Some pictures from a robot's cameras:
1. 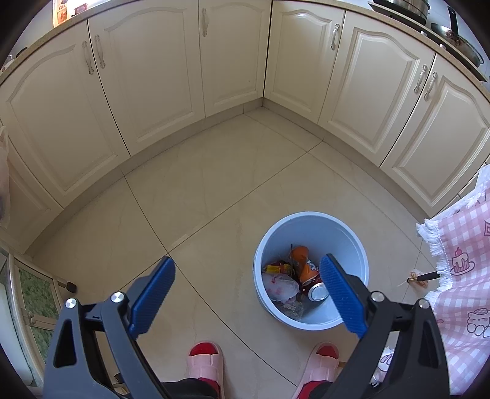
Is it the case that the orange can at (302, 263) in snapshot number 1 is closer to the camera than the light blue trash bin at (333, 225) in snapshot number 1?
no
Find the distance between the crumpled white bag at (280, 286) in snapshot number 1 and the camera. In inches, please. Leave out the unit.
17.7
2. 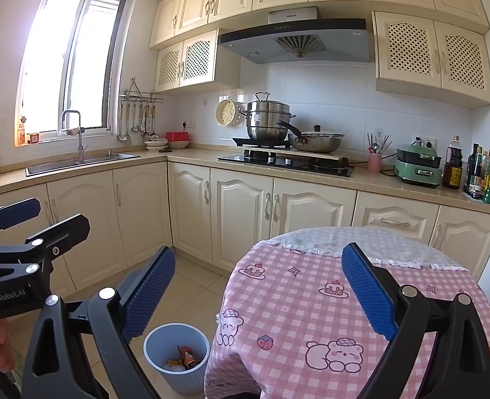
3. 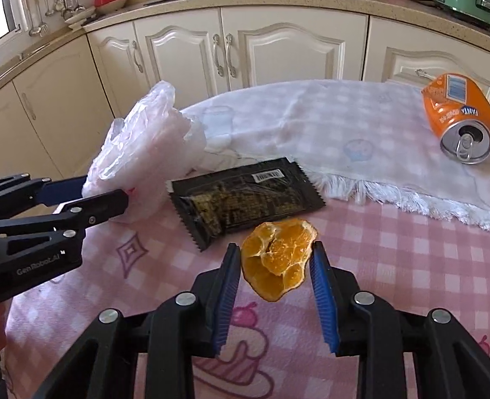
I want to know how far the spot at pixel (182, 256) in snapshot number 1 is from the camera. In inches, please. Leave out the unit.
23.4
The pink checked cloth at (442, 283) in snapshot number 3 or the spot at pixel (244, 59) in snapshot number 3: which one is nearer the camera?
pink checked cloth at (442, 283) in snapshot number 3
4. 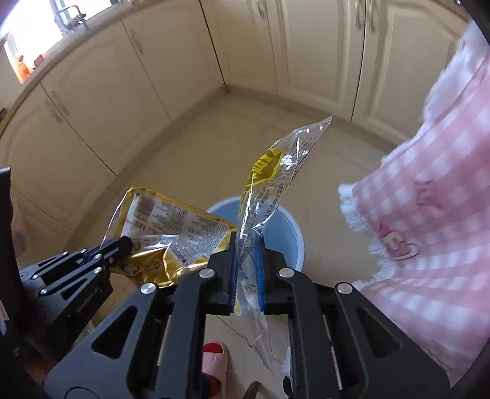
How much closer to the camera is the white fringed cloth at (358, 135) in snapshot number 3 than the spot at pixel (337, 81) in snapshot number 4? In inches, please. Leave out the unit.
16.0
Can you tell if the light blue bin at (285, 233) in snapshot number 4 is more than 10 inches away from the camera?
yes
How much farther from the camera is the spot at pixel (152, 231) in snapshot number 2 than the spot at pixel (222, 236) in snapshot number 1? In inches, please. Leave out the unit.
33.9
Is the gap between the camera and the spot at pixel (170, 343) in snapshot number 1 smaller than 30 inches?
yes
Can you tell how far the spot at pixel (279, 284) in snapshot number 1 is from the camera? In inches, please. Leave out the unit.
18.1
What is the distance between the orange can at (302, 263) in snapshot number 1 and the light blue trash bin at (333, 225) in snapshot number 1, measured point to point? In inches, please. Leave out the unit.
5.4
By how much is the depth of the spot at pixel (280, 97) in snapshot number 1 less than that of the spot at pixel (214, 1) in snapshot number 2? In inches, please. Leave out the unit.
6.0
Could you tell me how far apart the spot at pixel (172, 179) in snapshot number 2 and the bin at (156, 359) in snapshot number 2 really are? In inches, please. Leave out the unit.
45.7
